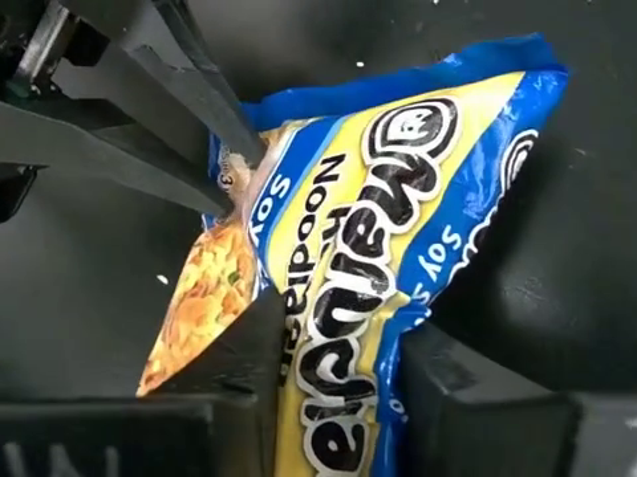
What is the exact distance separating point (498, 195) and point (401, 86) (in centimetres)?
4.2

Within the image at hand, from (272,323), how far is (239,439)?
0.035 metres

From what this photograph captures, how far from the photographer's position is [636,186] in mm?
113

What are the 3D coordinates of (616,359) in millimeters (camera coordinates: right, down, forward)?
(73, 30, 110)

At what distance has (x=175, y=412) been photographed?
3.5 centimetres

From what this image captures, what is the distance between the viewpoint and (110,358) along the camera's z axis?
201 millimetres

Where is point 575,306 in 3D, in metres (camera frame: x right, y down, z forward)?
(0.066, 0.018, 0.115)

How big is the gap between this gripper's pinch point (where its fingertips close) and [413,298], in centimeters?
2.8

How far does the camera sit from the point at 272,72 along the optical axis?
17.4 cm

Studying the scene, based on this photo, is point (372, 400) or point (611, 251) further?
point (611, 251)

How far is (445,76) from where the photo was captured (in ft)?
0.359

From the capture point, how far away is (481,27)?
0.447ft

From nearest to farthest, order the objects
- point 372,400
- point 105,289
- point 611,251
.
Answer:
point 372,400
point 611,251
point 105,289

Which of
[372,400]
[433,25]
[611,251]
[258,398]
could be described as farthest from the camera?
[433,25]

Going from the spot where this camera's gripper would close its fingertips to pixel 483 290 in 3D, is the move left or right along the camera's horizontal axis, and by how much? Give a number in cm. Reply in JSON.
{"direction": "right", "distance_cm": 4.4}

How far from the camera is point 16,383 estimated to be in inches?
9.36

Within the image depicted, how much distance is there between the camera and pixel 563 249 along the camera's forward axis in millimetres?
118

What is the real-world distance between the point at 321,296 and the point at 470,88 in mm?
56

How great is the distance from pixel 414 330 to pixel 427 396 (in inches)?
0.65

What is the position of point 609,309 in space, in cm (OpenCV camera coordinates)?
(7.2, 1.8, 11.2)

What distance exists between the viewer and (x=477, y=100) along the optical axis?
0.094 m

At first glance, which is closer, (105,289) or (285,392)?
(285,392)

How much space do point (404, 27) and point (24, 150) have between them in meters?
0.130

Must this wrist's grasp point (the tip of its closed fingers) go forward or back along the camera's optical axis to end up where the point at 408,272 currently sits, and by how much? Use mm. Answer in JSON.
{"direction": "back", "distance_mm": 22}

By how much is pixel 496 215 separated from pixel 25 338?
256 mm

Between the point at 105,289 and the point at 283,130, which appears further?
the point at 105,289

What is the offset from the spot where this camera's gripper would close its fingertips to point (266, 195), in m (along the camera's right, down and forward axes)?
(-0.018, -0.031, 0.010)
